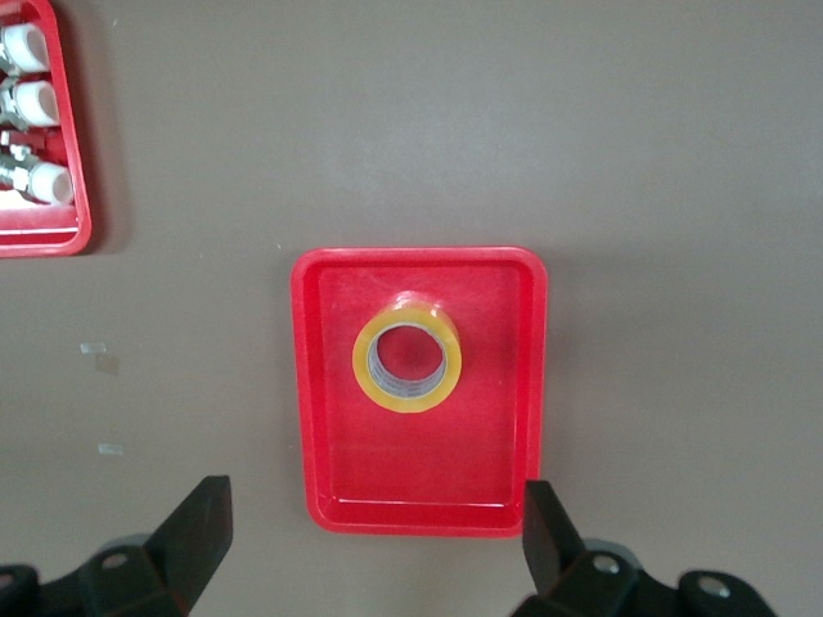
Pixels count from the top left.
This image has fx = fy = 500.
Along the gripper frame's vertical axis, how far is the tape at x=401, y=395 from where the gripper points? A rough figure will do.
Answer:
In gripper coordinates, the vertical correction needed to align with the tape at x=401, y=395 is 3 inches down.
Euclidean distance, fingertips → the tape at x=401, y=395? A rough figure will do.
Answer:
Straight-line range from the fingertips to the tape at x=401, y=395: 14 inches.
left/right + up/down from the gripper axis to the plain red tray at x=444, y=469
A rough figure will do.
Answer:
The sideways and vertical offset from the gripper's axis to the plain red tray at x=444, y=469 is 2 inches right and 7 inches down.
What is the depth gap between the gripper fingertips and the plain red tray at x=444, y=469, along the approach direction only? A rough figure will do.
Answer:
The approach-axis offset between the TCP and the plain red tray at x=444, y=469 is 16 inches.
